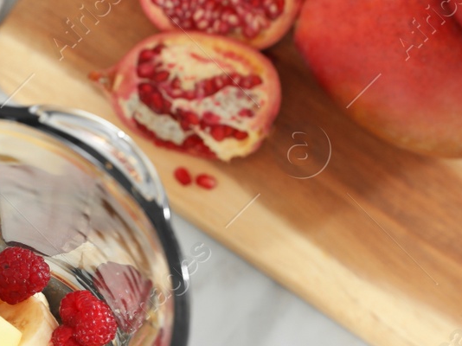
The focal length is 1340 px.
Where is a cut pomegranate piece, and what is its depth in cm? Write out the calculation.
Position in the image: (197, 94)
Edge pixels: (93, 75), (278, 110)
Size in pixels = √((278 - 93)² + (110 - 75)²) = 188 px
True size ≈ 9.2 cm
Distance from the camera = focal length × true size / size in pixels = 1340 × 9.2 / 188 = 65.6 cm
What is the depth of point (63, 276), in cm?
56.9
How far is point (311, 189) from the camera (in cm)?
66.8
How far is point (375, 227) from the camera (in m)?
0.666
